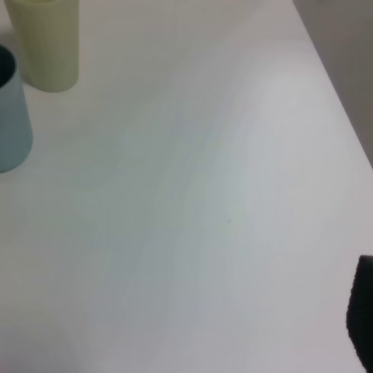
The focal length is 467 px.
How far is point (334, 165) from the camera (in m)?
0.450
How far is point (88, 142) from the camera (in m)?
0.457
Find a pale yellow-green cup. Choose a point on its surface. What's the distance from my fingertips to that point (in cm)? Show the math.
Where the fingertips would meet: at (160, 309), depth ~ 12.0 cm
Pale yellow-green cup: at (44, 43), depth ~ 43.1 cm
Forward = object depth - fingertip depth = 43.1 - 12.0 = 31.1 cm
Right of the fingertips ~ -9.4 cm
Down from the fingertips ~ -16.4 cm
Distance = sqrt(forward**2 + right**2 + down**2) = sqrt(31.1**2 + (-9.4)**2 + (-16.4)**2) = 36.4 cm
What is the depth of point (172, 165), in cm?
44.4
